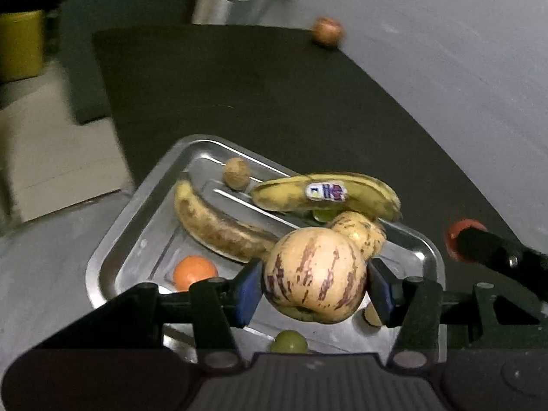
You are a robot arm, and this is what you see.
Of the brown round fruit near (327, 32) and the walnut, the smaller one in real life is the walnut.
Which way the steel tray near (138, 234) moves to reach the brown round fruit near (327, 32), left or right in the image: right.
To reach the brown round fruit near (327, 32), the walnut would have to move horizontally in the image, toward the right.
